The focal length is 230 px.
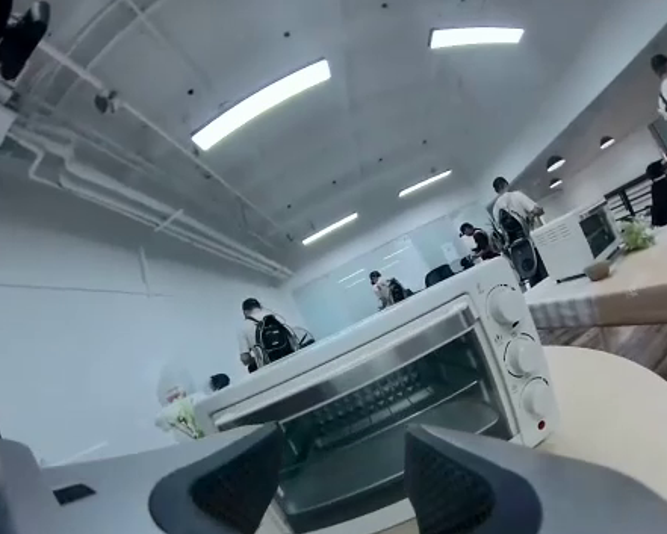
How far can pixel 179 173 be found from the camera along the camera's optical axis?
2840 millimetres

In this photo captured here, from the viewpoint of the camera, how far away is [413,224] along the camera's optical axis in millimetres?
5324

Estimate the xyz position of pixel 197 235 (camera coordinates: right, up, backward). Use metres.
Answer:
(-1.709, 0.447, -2.714)

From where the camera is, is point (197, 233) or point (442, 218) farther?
point (442, 218)

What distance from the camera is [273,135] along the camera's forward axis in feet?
10.640

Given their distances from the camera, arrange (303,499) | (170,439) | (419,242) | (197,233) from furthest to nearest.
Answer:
(419,242) → (197,233) → (170,439) → (303,499)

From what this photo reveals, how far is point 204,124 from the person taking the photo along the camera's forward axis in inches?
66.71

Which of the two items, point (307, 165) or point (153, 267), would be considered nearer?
point (153, 267)

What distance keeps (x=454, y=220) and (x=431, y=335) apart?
5859mm

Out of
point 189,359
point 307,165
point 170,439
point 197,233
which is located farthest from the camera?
point 307,165

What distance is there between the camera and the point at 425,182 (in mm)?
4826

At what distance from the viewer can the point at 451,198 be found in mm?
5288

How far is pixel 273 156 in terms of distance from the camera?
3.622 m

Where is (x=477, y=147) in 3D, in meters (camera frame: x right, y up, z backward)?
(3.185, 2.825, -4.588)

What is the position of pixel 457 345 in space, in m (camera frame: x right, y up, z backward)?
(0.172, -0.103, -0.280)

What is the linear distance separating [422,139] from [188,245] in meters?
5.135

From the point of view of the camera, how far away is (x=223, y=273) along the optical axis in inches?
147.66

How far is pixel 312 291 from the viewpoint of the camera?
5.362 meters

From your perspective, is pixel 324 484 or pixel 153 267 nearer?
pixel 324 484

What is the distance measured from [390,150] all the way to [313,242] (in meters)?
2.734

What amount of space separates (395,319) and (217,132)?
2.269 metres

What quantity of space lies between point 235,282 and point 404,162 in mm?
4766

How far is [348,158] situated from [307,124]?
4.382 ft
